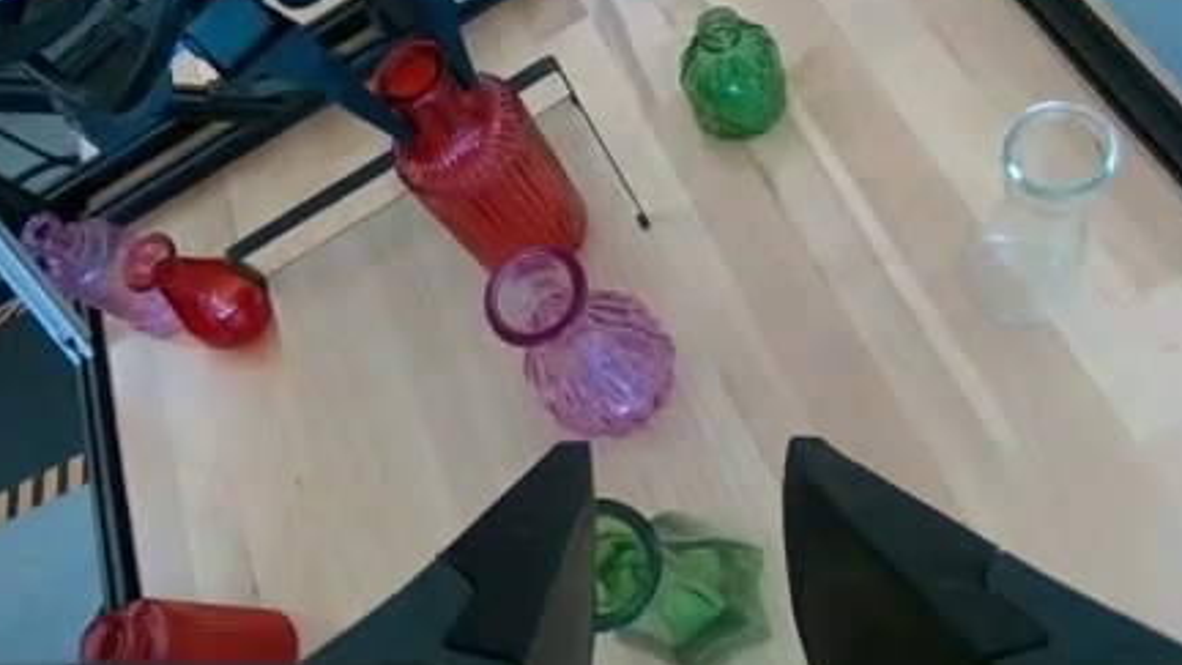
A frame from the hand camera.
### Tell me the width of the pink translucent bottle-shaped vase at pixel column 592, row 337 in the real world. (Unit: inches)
2.0 inches

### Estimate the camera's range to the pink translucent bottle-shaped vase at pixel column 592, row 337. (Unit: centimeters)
33.1 centimeters

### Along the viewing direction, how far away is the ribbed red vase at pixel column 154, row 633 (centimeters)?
47.6 centimeters

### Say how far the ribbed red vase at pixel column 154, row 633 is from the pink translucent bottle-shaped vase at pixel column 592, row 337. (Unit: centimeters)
31.9 centimeters

